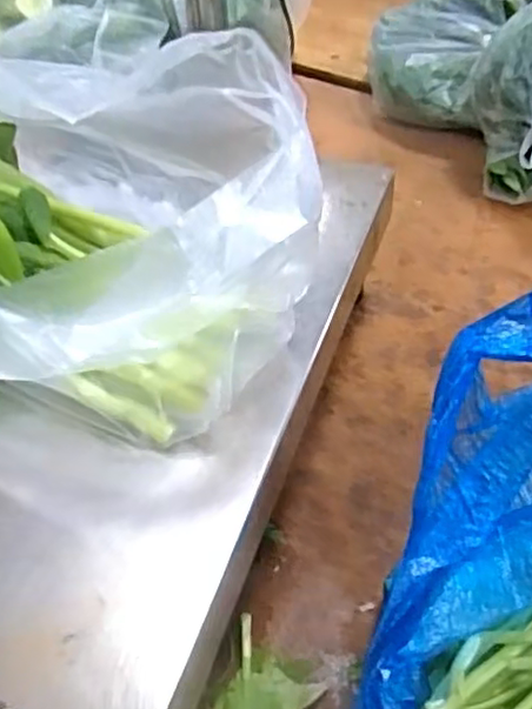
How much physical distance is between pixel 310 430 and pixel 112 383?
0.228 metres

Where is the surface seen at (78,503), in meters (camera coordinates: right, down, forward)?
(-0.123, 0.099, 0.509)

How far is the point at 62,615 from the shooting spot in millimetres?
399

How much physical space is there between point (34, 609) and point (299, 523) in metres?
0.238

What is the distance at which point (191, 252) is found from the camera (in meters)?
0.362

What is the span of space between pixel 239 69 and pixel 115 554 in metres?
0.298

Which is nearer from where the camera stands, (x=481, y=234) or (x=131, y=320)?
(x=131, y=320)

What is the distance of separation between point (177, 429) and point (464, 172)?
602mm

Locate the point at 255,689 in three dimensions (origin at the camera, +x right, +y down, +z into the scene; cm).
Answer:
(-0.6, 22.1, 49.0)

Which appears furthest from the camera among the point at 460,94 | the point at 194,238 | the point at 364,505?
the point at 460,94

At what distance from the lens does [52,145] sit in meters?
0.639

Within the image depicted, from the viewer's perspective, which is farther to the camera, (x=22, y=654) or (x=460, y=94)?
(x=460, y=94)

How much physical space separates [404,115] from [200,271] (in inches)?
27.93

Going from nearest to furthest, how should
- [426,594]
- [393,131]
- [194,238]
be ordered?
[194,238] < [426,594] < [393,131]

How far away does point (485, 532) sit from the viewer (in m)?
0.410

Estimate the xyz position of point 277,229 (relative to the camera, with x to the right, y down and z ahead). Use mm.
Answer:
(6, -61, 368)

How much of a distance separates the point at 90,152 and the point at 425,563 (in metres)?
0.426

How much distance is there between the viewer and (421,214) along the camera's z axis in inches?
34.26

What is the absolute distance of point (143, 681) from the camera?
0.373m

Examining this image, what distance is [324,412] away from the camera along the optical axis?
67.1 cm

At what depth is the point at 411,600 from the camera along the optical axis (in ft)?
1.305

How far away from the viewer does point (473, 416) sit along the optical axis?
1.297ft

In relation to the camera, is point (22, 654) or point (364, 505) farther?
point (364, 505)
